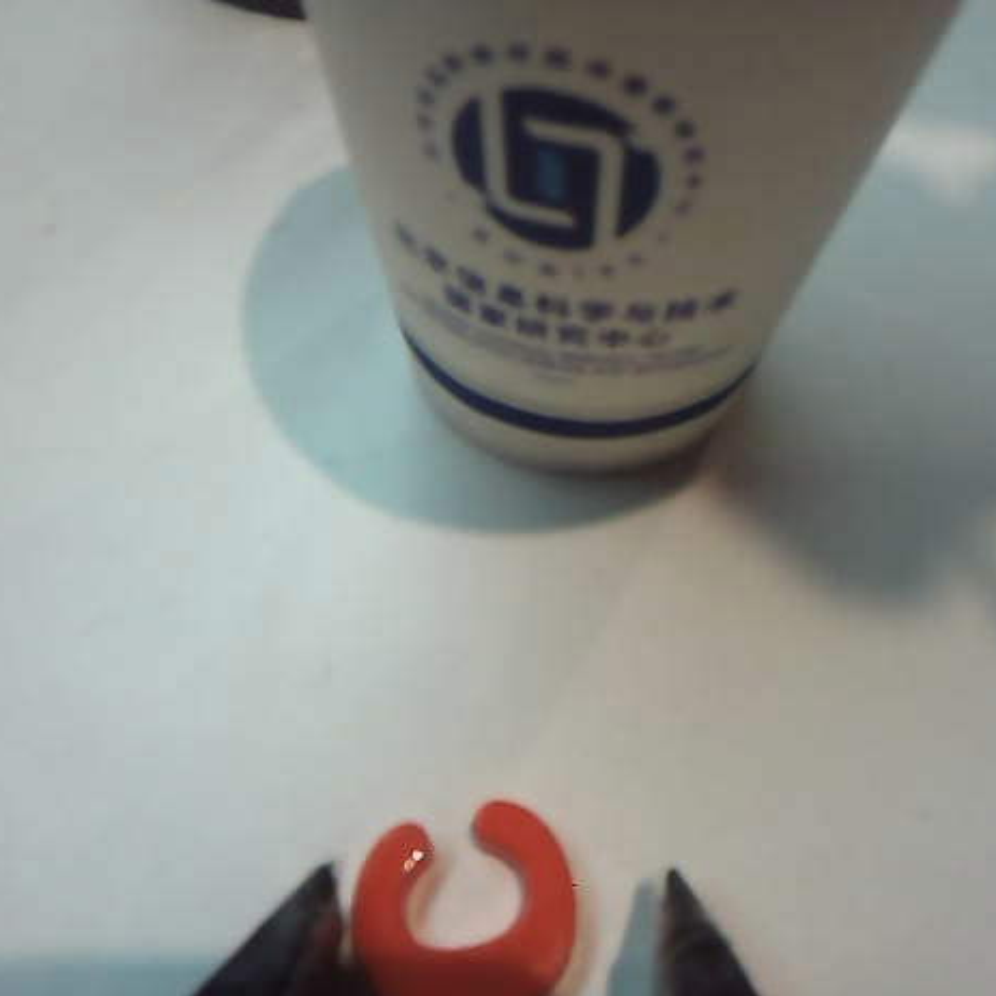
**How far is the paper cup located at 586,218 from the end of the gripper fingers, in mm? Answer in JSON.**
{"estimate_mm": 66}

